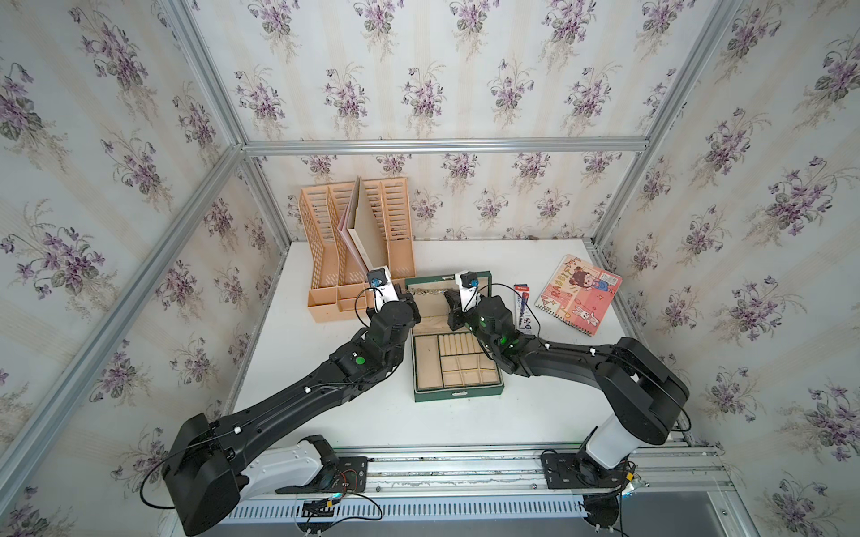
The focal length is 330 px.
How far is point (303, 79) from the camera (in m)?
0.855
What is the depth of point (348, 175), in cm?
105.4
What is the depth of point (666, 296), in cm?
94.2
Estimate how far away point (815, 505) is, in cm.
59.1
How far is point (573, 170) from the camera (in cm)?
106.8
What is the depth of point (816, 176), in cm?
59.6
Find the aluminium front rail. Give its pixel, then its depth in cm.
(418, 471), 76.2 cm
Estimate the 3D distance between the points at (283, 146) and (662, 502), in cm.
131.0
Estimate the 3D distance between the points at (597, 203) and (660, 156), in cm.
24.1
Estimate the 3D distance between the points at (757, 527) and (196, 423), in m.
1.079
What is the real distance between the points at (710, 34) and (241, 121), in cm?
119.5
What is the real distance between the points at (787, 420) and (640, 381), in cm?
40.4
